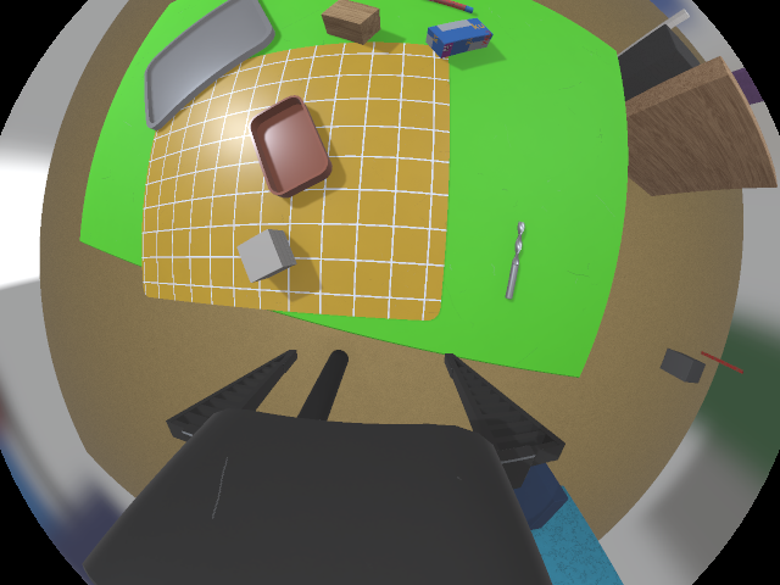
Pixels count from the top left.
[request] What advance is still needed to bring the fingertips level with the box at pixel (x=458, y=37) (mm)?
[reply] The fingertips would draw even with the box at pixel (x=458, y=37) after a forward move of 73mm.
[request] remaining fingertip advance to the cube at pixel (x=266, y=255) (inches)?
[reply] Along the tool axis, the cube at pixel (x=266, y=255) sits beyond the tool tip by 2.4in.
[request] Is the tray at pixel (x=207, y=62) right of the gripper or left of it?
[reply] To grasp the tray at pixel (x=207, y=62), the jaws have to slide left.
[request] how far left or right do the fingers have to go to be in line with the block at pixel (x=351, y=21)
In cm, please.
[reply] Laterally, the block at pixel (x=351, y=21) lies away from the gripper tips by 2.8cm left.
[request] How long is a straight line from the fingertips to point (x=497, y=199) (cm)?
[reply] The Euclidean distance from the gripper fingertips to point (x=497, y=199) is 19.6cm.
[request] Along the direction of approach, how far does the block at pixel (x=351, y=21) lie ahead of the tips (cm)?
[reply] The remaining forward travel before the fingers are even with the block at pixel (x=351, y=21) is 6.3cm.
